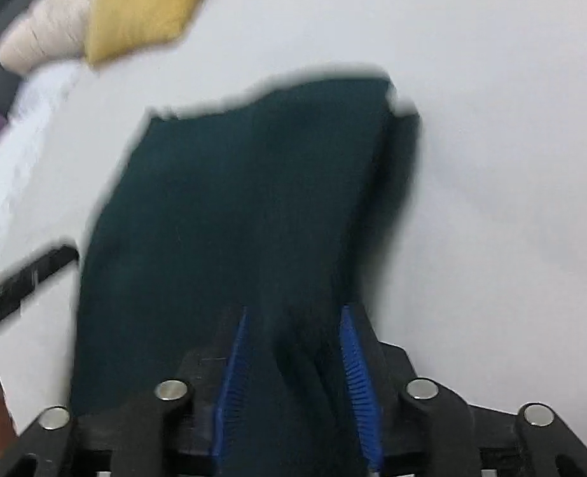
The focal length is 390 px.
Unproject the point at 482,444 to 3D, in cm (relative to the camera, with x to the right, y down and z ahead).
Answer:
(3.7, 4.1, 6.4)

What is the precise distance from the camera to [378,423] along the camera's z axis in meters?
0.072

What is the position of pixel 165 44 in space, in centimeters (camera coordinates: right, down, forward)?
(-20.7, -31.2, 55.9)

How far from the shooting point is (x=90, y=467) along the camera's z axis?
63 mm

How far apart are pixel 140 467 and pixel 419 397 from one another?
0.182 ft

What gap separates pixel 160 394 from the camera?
76 millimetres

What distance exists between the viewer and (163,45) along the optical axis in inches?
22.37

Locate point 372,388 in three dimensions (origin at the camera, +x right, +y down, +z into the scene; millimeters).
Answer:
(17, 33, 80)

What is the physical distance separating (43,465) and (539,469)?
0.089 m

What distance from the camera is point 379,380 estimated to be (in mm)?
83

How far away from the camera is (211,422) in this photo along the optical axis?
0.072m

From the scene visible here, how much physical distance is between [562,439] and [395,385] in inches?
1.55

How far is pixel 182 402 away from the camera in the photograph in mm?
73

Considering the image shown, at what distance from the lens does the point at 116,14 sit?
0.614 meters

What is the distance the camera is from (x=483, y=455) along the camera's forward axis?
2.50 inches
